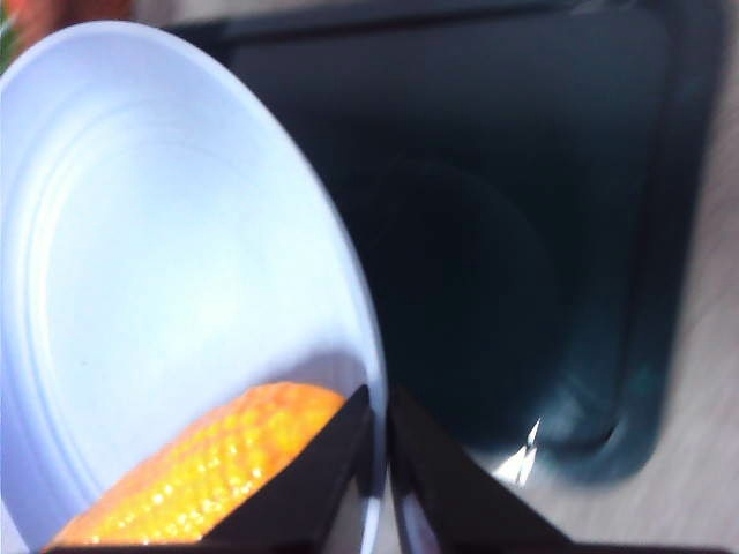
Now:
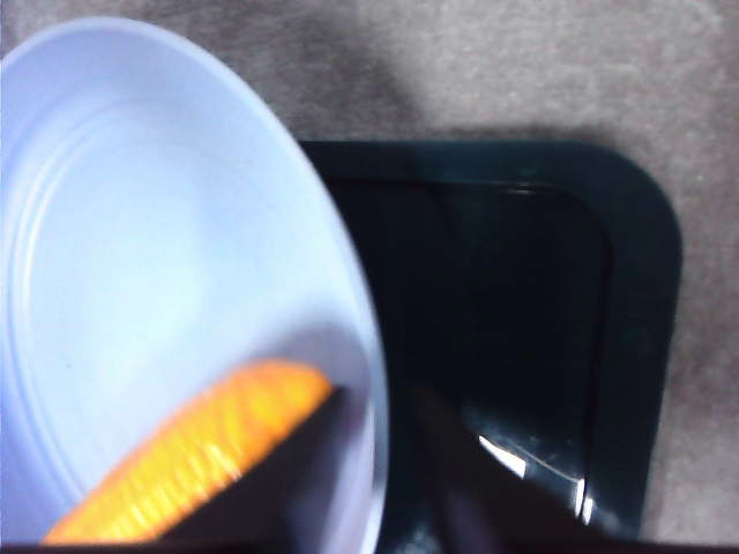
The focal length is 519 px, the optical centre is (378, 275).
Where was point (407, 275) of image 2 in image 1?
[520, 91]
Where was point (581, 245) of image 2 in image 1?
[656, 49]
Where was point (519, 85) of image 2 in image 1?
out of view
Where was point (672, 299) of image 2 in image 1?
[721, 73]
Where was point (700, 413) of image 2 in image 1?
out of view
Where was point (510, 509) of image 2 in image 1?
on the gripper
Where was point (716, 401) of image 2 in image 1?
out of view
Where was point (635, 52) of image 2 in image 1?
out of view
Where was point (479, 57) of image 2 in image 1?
out of view
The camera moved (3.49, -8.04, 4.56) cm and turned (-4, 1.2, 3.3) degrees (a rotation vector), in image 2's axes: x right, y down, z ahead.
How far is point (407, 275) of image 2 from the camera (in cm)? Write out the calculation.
In image 1: (520, 91)
Lens distortion: small
Corrected for the turn = (520, 91) rotated by (4, -1.2, -3.3) degrees = (500, 42)
Disparity in y = 42 - 275 = -233 px
Pixels from centre = 42 - 275 = -233 px
Depth = (focal length · move down - pixels from centre · move ahead) / disparity = (519 · (-8.04) - (-233) · 4.56) / (-233) = (-4172.76 - (-1062.48)) / (-233) = -3110.28 / (-233) = 13.3 cm
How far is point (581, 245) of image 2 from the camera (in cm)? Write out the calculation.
In image 1: (656, 49)
Lens distortion: small
Corrected for the turn = (656, 49) rotated by (4, -1.2, -3.3) degrees = (637, -9)
Disparity in y = -9 - 245 = -254 px
Pixels from centre = -9 - 275 = -284 px
Depth = (focal length · move down - pixels from centre · move ahead) / disparity = (519 · (-8.04) - (-284) · 4.56) / (-254) = (-4172.76 - (-1295.04)) / (-254) = -2877.72 / (-254) = 11.3 cm
